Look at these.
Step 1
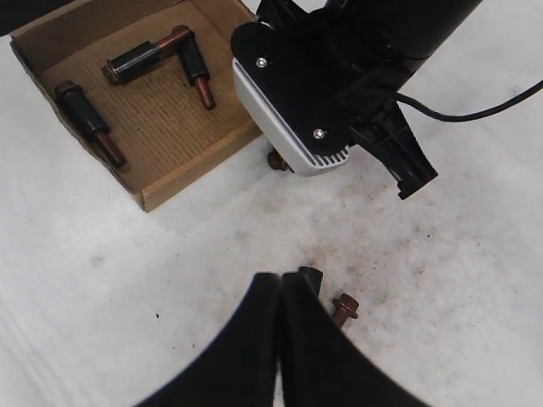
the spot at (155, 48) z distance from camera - 33.7 centimeters
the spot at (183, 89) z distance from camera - 35.3 centimeters
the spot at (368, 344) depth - 31.4 centimeters
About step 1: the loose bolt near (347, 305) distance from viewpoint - 30.4 centimeters
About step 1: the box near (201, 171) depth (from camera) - 31.7 centimeters
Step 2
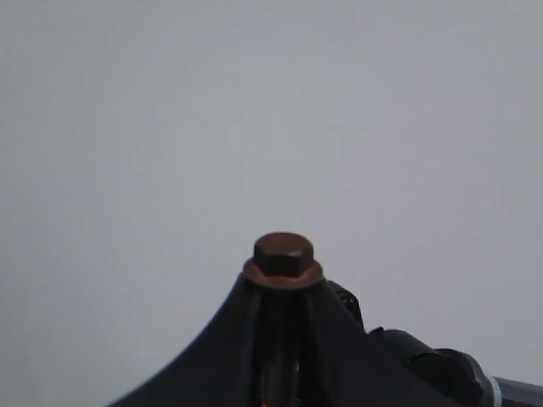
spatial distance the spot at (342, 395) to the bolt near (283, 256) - 4.4 centimeters
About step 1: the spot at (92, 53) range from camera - 34.6 centimeters
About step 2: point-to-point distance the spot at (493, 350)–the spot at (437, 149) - 30.1 centimeters
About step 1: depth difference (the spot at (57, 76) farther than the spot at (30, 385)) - 6.8 centimeters
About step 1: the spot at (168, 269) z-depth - 30.4 centimeters
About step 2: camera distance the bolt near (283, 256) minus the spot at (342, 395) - 4.1 centimeters
